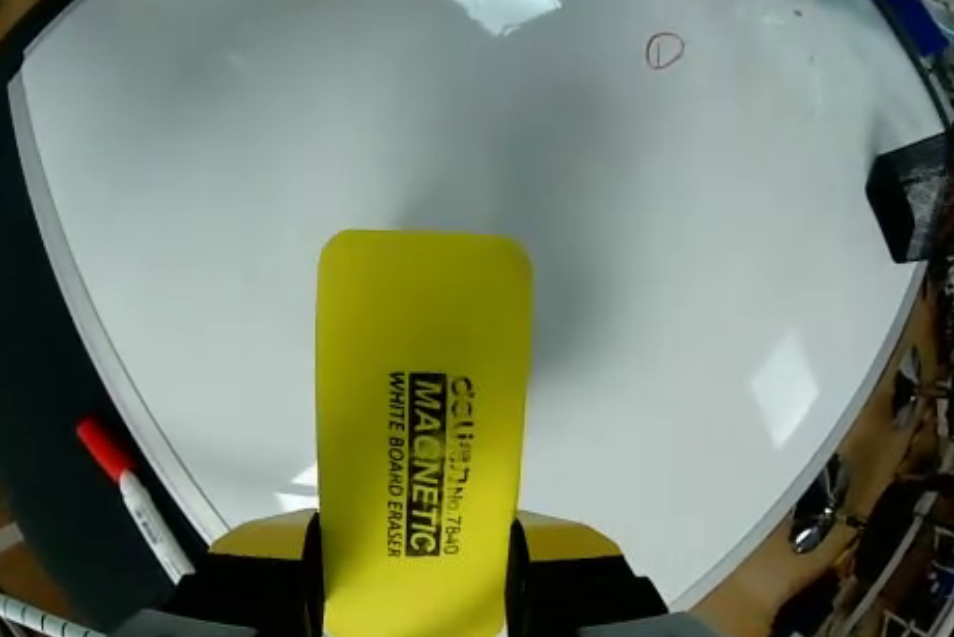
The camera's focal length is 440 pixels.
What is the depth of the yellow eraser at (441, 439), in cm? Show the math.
Actual size ≈ 4.3 cm
Opposite edges: (318, 439), (521, 439)
Size in pixels = 521 - 318 = 203 px
Depth = focal length · actual size / size in pixels = 440 · 4.3 / 203 = 9.3 cm
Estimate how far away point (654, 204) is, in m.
0.184
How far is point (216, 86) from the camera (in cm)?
18.6
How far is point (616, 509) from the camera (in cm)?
18.3
